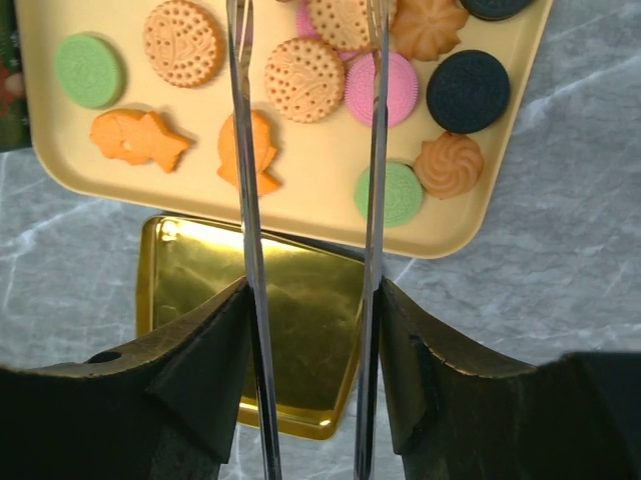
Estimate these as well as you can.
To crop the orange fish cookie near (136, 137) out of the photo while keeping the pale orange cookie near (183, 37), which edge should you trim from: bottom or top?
Bottom.
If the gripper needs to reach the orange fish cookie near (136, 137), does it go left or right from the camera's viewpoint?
Left.
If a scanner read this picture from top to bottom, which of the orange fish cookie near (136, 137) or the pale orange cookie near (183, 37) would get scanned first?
The pale orange cookie.
